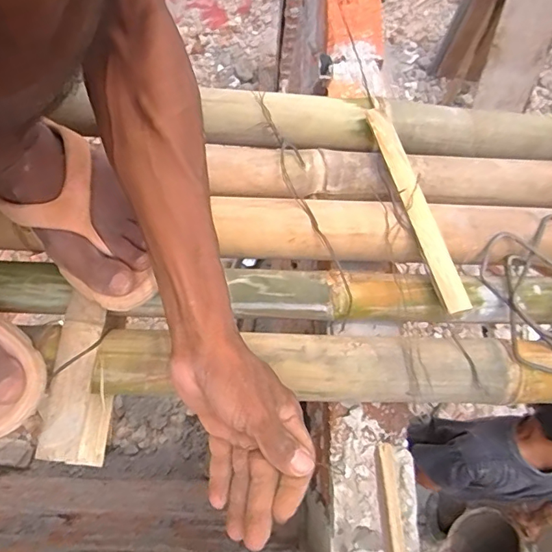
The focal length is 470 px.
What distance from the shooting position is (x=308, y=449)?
35.6 cm

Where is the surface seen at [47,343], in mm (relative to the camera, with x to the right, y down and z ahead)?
(-209, 62, 428)

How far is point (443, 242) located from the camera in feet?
1.53

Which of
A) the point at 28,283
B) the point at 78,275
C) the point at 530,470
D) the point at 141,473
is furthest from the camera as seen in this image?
the point at 141,473

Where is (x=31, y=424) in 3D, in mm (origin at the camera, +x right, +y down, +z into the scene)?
(-1109, 672, 2129)

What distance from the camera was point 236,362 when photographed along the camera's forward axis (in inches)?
13.27

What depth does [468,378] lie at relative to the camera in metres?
0.43

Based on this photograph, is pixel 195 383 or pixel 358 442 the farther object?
pixel 358 442

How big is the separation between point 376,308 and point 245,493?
0.702 ft

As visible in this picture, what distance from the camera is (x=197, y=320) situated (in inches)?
13.54

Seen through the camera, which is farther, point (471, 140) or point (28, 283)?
point (471, 140)

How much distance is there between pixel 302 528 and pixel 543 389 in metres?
0.38

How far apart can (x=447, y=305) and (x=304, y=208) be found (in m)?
0.17

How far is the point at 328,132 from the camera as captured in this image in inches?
20.86

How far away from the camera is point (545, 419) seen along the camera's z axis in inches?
44.71

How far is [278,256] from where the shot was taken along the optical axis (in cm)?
49.3

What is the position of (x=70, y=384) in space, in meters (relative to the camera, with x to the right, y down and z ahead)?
(-0.180, 0.095, 0.410)

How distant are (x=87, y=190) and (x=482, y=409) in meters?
2.32

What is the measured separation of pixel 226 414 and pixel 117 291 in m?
0.15

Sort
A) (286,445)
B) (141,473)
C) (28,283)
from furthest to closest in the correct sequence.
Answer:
(141,473) > (28,283) > (286,445)

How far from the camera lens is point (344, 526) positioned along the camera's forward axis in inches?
17.34

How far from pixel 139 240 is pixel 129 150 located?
10.4 cm

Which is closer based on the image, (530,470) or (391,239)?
(391,239)
